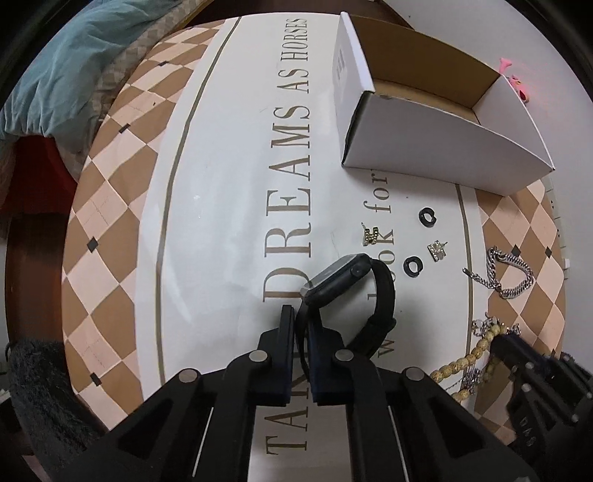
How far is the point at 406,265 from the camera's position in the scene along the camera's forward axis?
13.7 cm

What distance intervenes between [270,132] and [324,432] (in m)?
0.218

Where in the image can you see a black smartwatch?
(348, 292)

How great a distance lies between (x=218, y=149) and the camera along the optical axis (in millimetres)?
151

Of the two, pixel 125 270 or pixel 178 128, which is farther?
pixel 178 128

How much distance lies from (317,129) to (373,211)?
2.98 inches

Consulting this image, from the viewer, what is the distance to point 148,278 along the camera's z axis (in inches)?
5.25

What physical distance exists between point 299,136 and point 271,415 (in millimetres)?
195

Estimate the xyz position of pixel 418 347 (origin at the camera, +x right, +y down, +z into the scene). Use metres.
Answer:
(0.081, 0.065, 0.129)

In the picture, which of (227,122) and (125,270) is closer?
(125,270)

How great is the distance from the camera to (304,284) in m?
0.135

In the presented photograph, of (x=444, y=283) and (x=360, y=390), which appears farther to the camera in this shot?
(x=444, y=283)

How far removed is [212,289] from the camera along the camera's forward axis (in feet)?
0.438

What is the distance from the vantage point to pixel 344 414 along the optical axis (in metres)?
0.120

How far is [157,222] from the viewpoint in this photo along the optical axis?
0.140m

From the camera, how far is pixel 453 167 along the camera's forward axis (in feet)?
0.418

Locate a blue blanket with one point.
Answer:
[59, 66]

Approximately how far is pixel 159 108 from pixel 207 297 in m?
0.189

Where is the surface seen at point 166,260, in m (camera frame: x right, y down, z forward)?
(-0.088, 0.006, 0.136)
